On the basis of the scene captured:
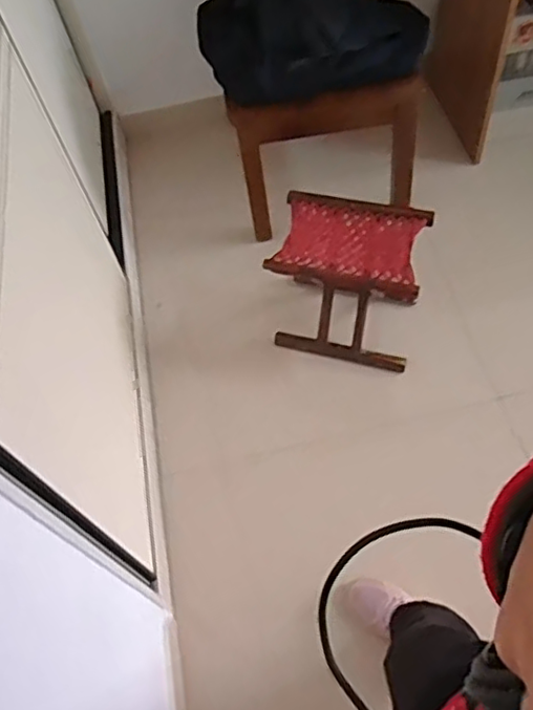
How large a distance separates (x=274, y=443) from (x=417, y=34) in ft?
3.315

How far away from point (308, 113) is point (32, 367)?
31.99 inches

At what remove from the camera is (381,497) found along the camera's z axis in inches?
60.49

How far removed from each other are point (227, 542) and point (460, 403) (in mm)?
608

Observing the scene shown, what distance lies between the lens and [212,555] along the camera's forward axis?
1.460m

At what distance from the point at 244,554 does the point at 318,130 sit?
0.959 m

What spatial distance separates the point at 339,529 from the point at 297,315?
1.666ft

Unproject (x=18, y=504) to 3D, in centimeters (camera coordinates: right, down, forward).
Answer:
(-25.7, 15.4, 69.5)

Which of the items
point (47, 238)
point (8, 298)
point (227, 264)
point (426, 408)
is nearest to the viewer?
point (8, 298)

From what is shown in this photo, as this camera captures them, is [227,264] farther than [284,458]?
Yes

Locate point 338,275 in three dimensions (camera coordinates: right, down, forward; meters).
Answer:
(0.149, -0.165, 1.327)

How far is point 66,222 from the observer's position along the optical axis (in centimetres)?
123.7

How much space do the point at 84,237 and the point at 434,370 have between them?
32.61 inches

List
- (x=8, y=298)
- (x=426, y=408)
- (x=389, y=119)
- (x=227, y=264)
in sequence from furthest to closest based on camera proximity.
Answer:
(x=227, y=264) > (x=426, y=408) > (x=389, y=119) > (x=8, y=298)

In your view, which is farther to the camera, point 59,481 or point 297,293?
point 297,293

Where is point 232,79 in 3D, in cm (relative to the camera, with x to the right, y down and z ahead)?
(-7.8, -62.5, 141.3)

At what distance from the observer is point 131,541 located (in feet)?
3.894

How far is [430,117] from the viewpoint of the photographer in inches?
74.48

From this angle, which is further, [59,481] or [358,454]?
[358,454]

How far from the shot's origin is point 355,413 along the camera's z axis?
1553 millimetres

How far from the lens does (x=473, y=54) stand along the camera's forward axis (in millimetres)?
1694

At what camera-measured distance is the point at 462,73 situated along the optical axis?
1.779 metres

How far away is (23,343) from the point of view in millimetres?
1025
